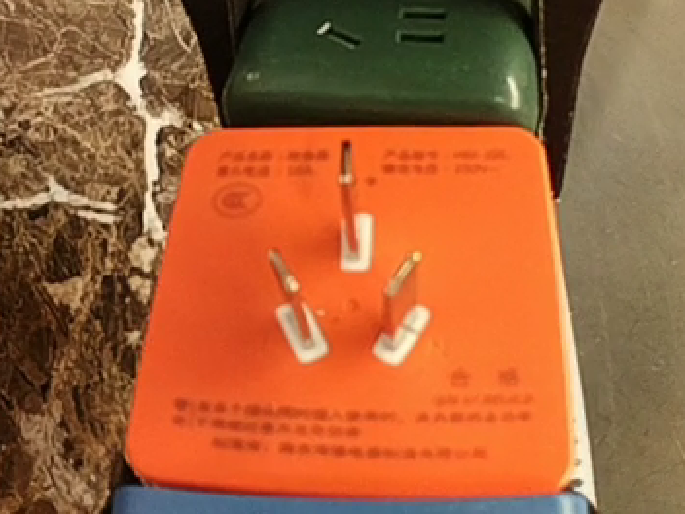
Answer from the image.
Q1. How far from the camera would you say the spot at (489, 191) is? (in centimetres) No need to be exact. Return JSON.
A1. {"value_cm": 10}

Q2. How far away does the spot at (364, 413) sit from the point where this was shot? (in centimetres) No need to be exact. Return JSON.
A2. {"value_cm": 8}

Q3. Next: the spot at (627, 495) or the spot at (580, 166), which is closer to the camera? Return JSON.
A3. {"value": "spot at (627, 495)"}

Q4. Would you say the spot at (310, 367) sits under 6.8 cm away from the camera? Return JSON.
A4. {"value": false}

